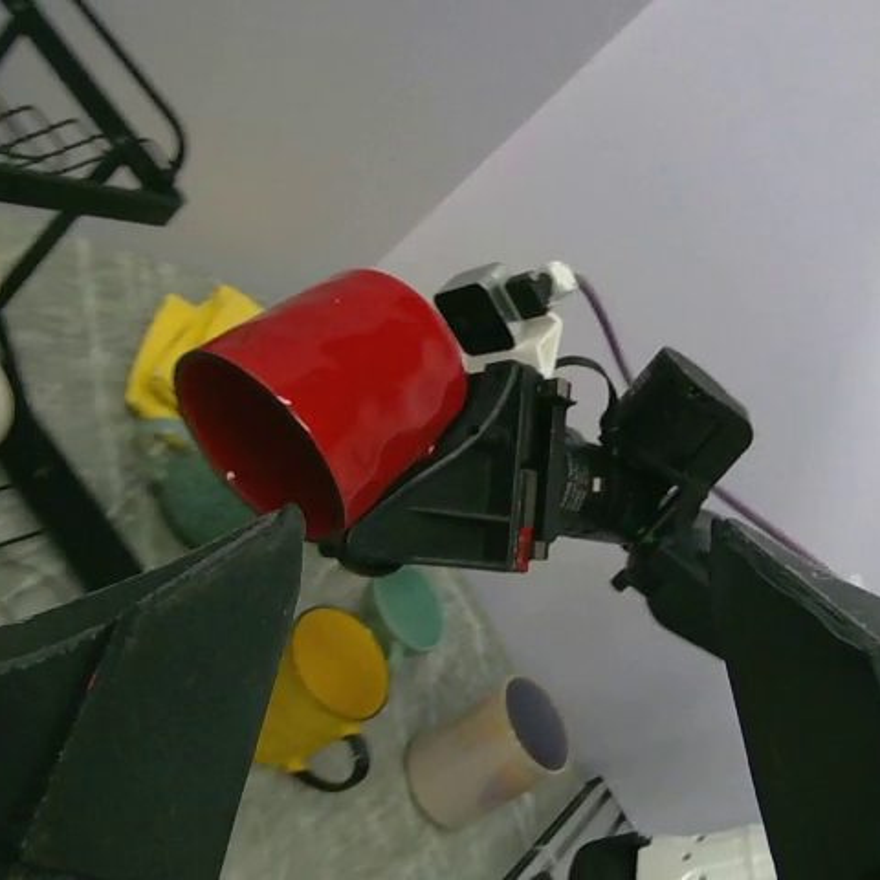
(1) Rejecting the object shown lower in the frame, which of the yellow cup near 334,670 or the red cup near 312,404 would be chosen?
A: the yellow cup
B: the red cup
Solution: B
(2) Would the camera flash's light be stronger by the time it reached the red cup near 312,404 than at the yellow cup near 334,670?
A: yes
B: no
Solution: A
